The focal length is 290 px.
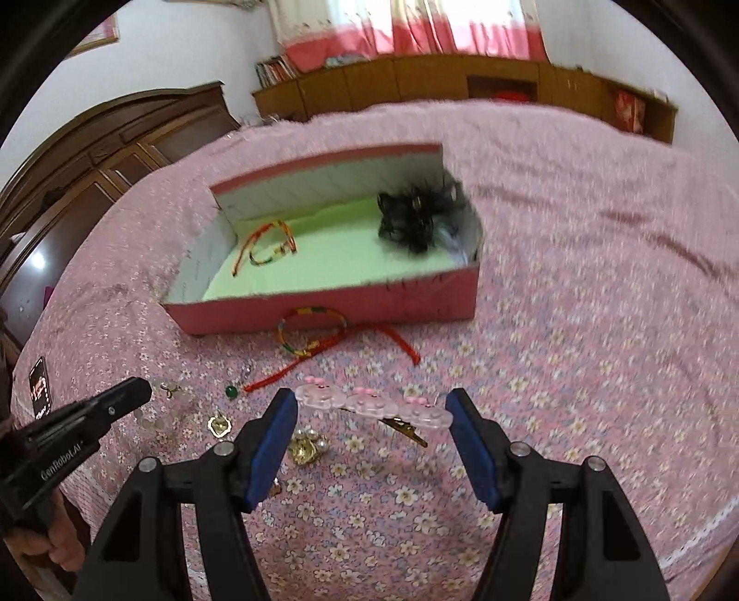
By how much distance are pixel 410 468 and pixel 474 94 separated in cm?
241.4

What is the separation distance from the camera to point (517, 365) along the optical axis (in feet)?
0.550

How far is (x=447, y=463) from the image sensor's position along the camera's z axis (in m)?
0.140

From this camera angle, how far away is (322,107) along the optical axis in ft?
5.585

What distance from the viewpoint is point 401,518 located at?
125mm

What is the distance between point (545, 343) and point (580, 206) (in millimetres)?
211

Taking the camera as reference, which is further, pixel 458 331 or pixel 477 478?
pixel 458 331

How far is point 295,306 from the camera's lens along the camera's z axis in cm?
19.3

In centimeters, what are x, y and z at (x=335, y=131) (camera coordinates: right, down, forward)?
(-7.9, -43.1, 53.7)

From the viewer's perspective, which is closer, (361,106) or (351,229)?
(351,229)

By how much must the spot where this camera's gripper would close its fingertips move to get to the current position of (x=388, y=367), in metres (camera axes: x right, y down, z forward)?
(0.011, -0.006, 0.058)

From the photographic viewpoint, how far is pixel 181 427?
0.188m

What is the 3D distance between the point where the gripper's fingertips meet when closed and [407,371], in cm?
5.9

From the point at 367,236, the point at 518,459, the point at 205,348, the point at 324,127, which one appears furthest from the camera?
the point at 324,127

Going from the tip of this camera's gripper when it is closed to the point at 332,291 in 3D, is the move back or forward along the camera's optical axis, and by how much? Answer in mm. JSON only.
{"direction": "forward", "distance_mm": 50}

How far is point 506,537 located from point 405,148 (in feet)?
0.955

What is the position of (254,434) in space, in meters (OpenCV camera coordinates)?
(-0.038, 0.037, 0.082)

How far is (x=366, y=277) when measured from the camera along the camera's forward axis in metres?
0.246

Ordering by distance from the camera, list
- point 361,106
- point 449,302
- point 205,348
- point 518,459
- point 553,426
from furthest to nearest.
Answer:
point 361,106 → point 205,348 → point 449,302 → point 553,426 → point 518,459

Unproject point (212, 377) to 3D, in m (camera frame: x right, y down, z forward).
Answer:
(-0.136, 0.049, 0.214)

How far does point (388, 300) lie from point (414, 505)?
0.416ft

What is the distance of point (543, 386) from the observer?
0.499 feet

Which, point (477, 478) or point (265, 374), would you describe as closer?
point (477, 478)

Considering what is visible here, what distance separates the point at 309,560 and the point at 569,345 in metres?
0.214

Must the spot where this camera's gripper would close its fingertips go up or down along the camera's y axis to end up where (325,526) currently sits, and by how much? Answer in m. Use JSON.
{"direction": "down", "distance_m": 0.079}

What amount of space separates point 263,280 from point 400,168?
0.589 feet

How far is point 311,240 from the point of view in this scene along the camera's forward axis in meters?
0.298
